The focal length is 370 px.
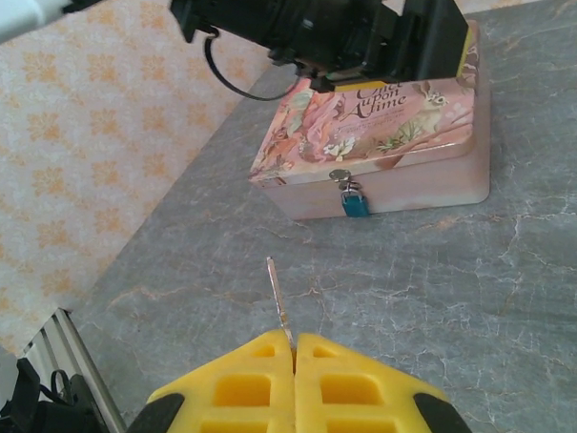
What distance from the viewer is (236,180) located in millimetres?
615

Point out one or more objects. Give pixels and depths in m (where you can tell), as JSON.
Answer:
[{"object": "tiny teal padlock", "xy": [355, 203], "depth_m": 0.392}, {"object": "key", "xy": [277, 293]}, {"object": "pink illustrated tin", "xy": [388, 129], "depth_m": 0.348}]

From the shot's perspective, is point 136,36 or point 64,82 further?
point 136,36

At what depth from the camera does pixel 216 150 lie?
724 millimetres

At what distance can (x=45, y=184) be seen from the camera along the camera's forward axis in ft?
2.145

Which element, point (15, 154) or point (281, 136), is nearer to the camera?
point (281, 136)

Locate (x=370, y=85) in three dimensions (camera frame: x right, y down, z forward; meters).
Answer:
(0.072, -0.116, 0.326)

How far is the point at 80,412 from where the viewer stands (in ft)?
1.487

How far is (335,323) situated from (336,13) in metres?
0.267

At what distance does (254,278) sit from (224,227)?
4.97 inches

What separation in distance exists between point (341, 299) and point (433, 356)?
104mm

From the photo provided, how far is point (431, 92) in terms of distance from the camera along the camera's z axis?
13.53 inches

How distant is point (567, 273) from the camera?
274mm

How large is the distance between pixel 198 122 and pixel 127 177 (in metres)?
0.191

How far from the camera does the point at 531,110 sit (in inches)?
14.70

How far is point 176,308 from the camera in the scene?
511mm

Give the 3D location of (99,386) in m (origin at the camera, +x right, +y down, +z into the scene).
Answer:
(-0.252, 0.227, 0.502)
